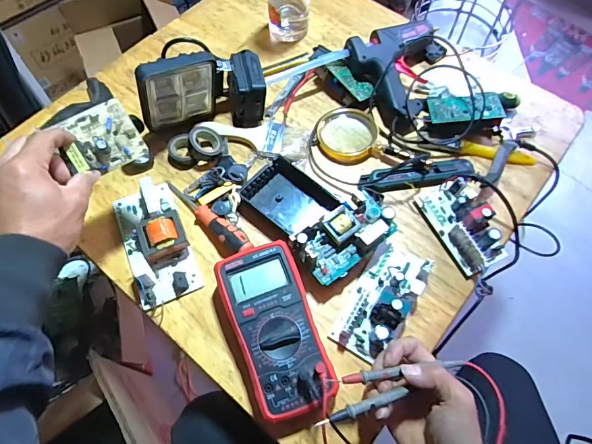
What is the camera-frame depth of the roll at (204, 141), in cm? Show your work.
Edge pixels: (188, 143), (224, 143)
Real span across the line of sight ~ 5.1 cm
Span in pixels = 224 - 188 = 36 px
Focal length ~ 390 px
Distance from the camera = focal length * real span / span in pixels = 390 * 5.1 / 36 = 55.2 cm
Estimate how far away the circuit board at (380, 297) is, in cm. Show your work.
Edge pixels: (410, 252), (354, 355)
Real span across the line of sight ~ 14.0 cm
Span in pixels = sqrt((410 - 354)**2 + (355 - 252)**2) = 117 px
Distance from the camera = focal length * real span / span in pixels = 390 * 14.0 / 117 = 46.7 cm
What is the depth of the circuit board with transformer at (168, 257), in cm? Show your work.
Edge pixels: (140, 181), (181, 297)
Real span across the line of sight ~ 15.8 cm
Span in pixels = sqrt((181 - 140)**2 + (297 - 181)**2) = 123 px
Distance from the camera = focal length * real span / span in pixels = 390 * 15.8 / 123 = 50.1 cm
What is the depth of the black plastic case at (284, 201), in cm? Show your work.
Edge pixels: (254, 175), (316, 223)
Real span across the line of sight ~ 10.7 cm
Span in pixels = sqrt((316 - 254)**2 + (223 - 175)**2) = 78 px
Distance from the camera = focal length * real span / span in pixels = 390 * 10.7 / 78 = 53.5 cm
